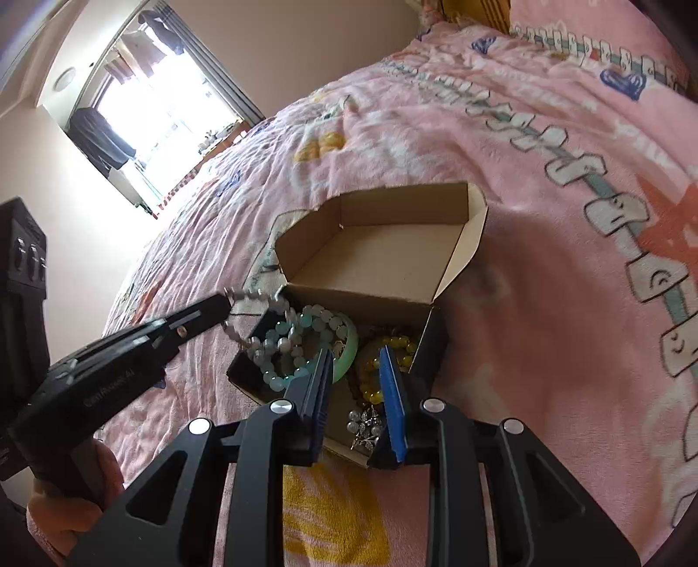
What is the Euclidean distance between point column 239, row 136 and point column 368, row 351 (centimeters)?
229.5
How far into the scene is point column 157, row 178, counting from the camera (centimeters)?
235.7
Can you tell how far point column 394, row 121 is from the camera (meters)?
0.392
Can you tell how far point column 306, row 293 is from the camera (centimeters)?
22.9
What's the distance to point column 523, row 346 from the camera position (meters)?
0.143
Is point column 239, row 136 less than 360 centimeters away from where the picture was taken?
yes
